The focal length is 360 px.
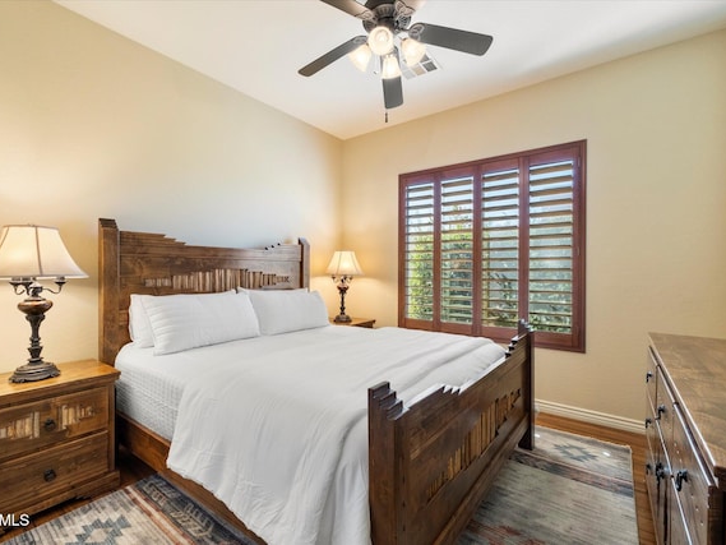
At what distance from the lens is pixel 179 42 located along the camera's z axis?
8.55ft

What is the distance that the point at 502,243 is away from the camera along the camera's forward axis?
3.44m

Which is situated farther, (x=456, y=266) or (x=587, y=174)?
(x=456, y=266)

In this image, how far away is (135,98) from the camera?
2610mm

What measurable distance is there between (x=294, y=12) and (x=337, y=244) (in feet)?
8.64

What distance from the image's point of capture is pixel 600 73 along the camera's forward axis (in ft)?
9.88

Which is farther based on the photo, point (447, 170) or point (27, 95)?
point (447, 170)

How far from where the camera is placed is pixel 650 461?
1.91 m

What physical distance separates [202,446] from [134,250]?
5.22ft

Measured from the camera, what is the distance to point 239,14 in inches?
90.8

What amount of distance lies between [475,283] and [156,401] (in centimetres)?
283

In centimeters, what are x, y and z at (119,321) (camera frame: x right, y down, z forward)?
(-168, 34, 240)

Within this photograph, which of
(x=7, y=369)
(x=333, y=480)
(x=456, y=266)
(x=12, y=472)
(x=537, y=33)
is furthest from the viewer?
(x=456, y=266)

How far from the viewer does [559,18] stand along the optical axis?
242cm

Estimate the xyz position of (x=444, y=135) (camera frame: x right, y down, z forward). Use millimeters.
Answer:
(837, -1414, 3800)

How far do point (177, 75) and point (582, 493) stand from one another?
3997 millimetres

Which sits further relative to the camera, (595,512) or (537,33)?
(537,33)

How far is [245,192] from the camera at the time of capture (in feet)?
11.2

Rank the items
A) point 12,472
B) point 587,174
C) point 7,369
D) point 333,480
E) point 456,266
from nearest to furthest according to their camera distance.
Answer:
point 333,480
point 12,472
point 7,369
point 587,174
point 456,266

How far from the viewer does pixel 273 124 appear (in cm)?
368

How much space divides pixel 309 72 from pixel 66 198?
177 centimetres

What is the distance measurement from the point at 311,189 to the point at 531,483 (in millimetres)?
3363

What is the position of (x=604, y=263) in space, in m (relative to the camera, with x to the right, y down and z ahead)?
(1.93, -0.07, 3.00)
